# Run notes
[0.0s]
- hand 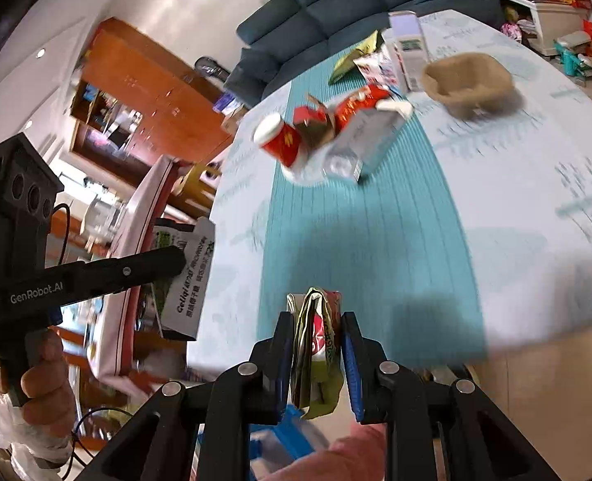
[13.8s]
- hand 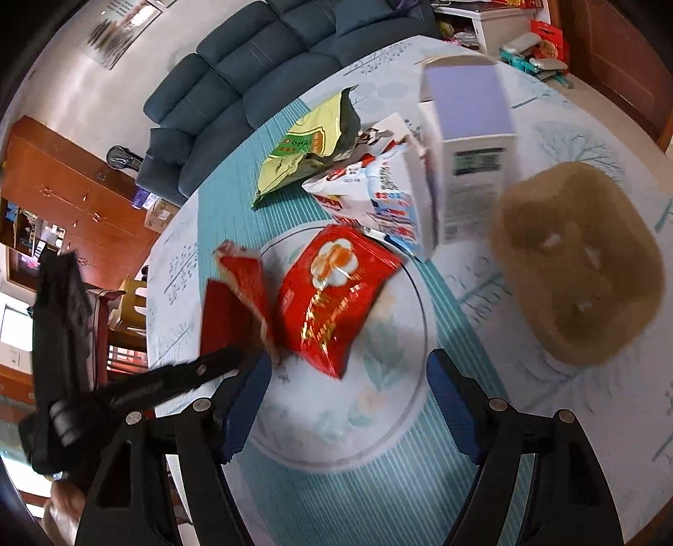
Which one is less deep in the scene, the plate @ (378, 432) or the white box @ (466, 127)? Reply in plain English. The white box, I think.
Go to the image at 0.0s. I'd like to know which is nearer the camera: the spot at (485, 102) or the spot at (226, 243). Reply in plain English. I'd say the spot at (485, 102).
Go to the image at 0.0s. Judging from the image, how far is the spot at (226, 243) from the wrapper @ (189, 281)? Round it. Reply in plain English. ~0.24m
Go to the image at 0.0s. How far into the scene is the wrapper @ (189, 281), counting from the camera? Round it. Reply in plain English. The camera is 0.17m from the wrapper @ (189, 281).
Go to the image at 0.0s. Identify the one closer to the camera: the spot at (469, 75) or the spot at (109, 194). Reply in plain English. The spot at (469, 75) is in front.
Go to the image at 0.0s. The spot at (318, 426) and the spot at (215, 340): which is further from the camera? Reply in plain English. I think the spot at (318, 426).
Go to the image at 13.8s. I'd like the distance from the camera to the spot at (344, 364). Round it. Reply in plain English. Maybe 0.16m.
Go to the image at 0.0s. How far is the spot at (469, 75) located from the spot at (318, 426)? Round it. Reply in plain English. The distance is about 1.11m.
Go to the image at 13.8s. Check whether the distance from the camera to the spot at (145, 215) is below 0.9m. no
